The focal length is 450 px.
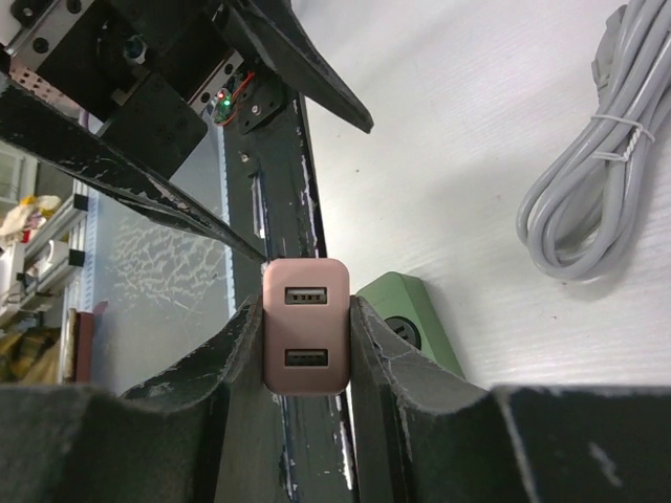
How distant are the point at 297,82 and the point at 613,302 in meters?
0.205

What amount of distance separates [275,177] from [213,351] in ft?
1.241

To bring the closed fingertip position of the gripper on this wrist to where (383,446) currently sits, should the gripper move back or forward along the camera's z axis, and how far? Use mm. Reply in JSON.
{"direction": "back", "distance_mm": 78}

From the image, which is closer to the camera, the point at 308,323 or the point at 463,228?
the point at 308,323

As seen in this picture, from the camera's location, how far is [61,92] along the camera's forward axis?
0.192 m

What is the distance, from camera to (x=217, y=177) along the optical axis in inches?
20.64

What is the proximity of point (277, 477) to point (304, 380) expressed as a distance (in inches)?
11.15

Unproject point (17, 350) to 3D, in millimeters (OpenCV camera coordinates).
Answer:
(-702, 219, 954)

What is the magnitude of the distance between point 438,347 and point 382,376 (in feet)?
0.731

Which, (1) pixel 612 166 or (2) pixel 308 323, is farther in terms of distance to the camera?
(1) pixel 612 166

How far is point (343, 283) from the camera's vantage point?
0.433 feet

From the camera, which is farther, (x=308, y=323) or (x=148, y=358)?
(x=148, y=358)

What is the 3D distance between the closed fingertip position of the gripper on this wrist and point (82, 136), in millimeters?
110

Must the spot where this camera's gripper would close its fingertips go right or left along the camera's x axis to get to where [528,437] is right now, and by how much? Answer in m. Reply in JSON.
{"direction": "right", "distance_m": 0.023}

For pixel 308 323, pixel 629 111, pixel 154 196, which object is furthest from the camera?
pixel 629 111

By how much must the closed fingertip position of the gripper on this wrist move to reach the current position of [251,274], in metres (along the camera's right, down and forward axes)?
(-0.075, 0.005, 0.300)

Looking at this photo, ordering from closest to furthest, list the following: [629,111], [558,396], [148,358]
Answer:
[558,396]
[629,111]
[148,358]

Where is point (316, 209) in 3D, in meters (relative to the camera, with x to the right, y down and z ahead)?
(-0.018, -0.039, 0.417)

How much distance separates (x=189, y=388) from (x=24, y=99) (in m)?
0.140

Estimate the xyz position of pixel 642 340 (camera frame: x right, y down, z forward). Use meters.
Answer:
(0.159, 0.046, 0.242)

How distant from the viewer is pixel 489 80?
1.079ft

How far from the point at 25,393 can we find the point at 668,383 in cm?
27.9

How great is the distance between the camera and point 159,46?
19.5 centimetres

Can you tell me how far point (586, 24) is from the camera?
293 mm

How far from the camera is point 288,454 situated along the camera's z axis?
0.373m

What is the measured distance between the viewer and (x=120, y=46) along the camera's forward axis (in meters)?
0.192

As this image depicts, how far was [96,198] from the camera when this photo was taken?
0.757m
